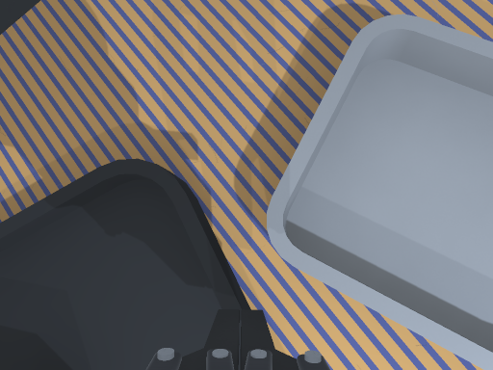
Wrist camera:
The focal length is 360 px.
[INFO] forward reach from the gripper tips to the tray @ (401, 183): 0.03 m
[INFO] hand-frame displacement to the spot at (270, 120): 0.02 m right; 0.10 m up; 0.05 m forward
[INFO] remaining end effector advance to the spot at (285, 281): 0.04 m
